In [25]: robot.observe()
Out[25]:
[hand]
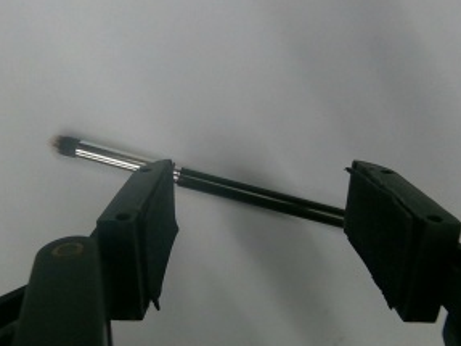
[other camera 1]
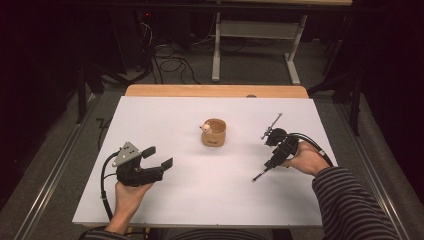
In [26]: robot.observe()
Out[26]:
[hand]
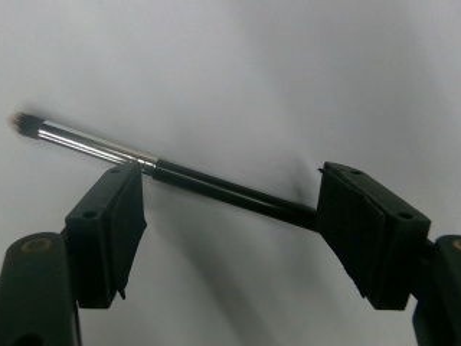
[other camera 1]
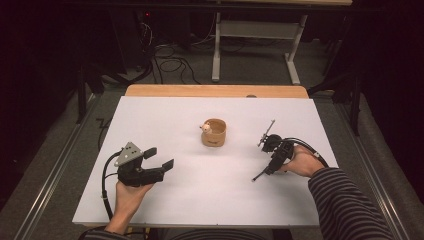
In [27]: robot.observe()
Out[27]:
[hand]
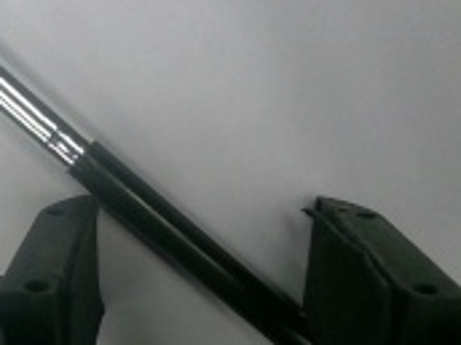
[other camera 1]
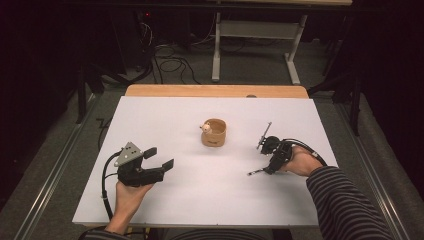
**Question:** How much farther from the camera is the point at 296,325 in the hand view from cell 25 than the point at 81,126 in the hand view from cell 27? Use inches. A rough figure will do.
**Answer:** 2 in

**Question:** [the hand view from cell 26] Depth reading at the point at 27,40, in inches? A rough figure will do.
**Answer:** approximately 4 in

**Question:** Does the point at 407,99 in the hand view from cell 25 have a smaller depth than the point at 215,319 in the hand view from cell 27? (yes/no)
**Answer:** no

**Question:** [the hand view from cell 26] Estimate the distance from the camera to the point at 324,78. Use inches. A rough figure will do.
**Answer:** approximately 4 in

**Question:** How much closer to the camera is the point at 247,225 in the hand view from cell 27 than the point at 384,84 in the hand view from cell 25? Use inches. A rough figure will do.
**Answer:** 1 in

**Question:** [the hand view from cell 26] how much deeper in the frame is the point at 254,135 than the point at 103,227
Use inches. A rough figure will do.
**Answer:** approximately 2 in

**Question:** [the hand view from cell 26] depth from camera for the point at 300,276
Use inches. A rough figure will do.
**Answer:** approximately 5 in

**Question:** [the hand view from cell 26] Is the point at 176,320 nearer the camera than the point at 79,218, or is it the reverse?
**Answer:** the point at 79,218

